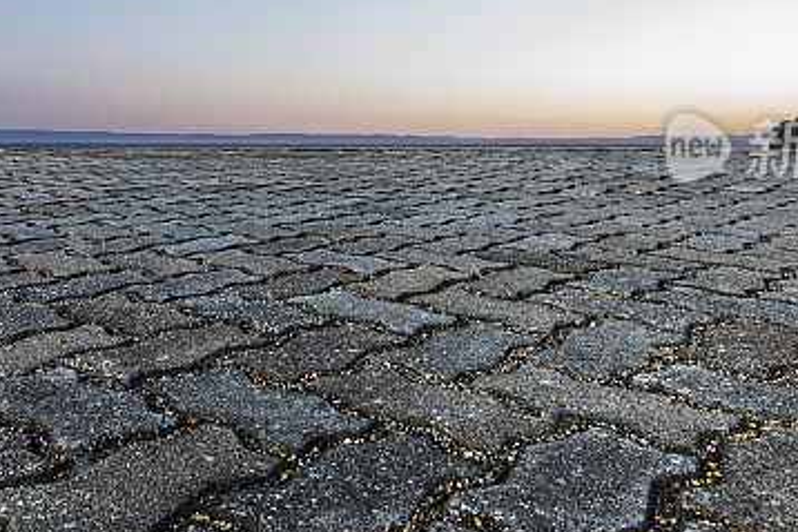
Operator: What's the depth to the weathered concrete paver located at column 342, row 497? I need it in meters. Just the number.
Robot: 0.517
